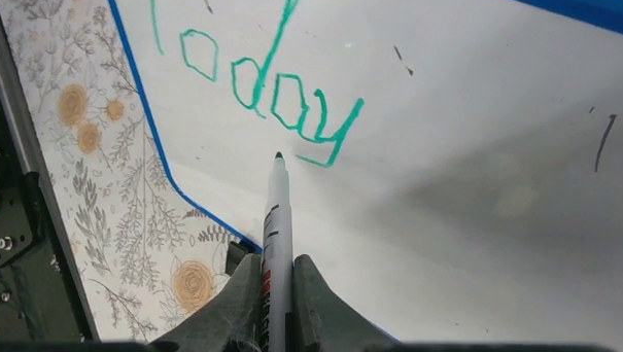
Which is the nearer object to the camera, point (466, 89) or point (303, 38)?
point (466, 89)

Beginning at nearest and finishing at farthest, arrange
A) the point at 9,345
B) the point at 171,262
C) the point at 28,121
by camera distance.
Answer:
the point at 9,345 → the point at 171,262 → the point at 28,121

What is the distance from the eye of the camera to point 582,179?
0.13 m

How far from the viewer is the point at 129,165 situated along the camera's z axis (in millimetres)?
379

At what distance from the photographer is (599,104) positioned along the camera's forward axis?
0.383 ft

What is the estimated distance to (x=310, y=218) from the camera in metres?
0.24

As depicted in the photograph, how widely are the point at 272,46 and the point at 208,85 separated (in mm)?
56

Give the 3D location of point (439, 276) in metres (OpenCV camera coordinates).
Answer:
(0.057, 0.046, 0.203)

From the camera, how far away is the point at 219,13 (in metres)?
0.18

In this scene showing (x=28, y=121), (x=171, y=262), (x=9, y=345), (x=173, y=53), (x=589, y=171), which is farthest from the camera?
(x=28, y=121)

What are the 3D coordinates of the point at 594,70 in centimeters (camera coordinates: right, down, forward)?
(6.7, -2.5, 11.2)

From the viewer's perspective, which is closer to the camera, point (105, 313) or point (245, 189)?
point (245, 189)

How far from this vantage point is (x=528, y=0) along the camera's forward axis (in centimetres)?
11.1

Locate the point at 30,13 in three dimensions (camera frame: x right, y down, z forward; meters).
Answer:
(-0.288, -0.166, 0.446)

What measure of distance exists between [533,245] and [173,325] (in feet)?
0.93

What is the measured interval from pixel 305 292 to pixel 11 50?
0.49m

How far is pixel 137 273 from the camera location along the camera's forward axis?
1.197ft

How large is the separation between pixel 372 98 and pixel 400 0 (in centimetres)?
3.7

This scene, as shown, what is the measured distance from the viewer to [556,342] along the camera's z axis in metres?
0.18

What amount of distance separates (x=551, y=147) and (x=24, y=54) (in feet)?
1.62

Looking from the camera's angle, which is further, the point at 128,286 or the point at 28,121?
the point at 28,121

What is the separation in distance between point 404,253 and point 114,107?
0.30 metres

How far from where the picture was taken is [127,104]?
15.22 inches
